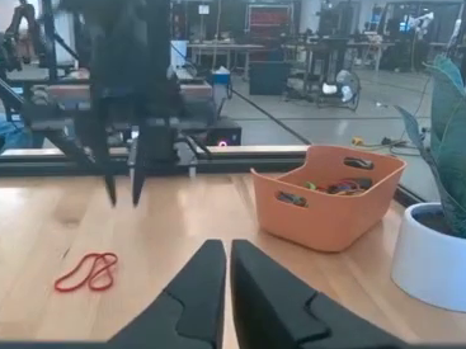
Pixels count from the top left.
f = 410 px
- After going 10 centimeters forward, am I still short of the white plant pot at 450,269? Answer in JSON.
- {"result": true}
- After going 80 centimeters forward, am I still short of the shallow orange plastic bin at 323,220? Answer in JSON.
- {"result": false}
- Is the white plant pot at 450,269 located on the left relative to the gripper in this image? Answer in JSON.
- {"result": false}
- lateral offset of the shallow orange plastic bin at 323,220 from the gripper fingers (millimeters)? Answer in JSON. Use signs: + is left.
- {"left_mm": -147}
